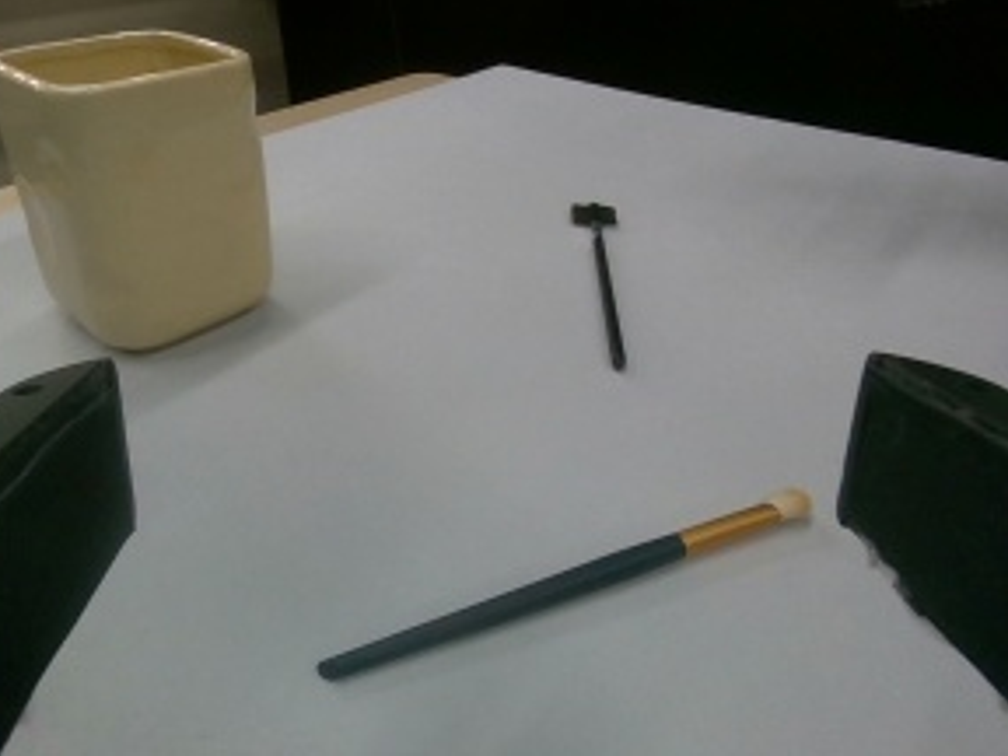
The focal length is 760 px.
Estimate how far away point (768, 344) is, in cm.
32.2
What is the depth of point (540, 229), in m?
0.421
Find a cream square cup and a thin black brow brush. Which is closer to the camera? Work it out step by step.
Cream square cup: pixel (131, 187), depth ≈ 27.2 cm
Thin black brow brush: pixel (607, 281), depth ≈ 36.2 cm
Compare the depths: 27.2 < 36.2
Closer to the camera: cream square cup
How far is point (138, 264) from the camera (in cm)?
28.8
